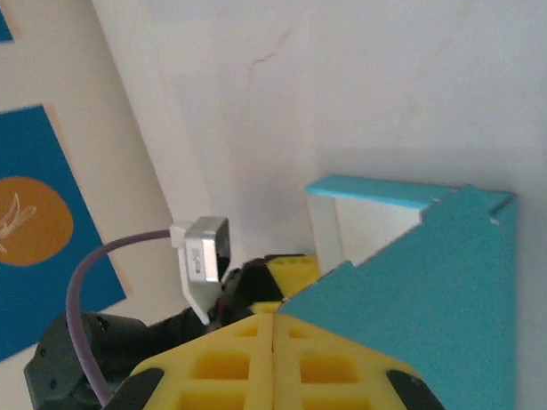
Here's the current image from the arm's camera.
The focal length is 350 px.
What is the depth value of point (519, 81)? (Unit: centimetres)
~15.3 cm
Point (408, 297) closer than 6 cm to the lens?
no
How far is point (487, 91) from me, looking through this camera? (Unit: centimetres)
~16.4 cm
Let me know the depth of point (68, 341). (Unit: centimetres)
~23.4 cm
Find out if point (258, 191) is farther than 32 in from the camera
no
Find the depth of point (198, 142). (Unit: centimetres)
~45.2 cm
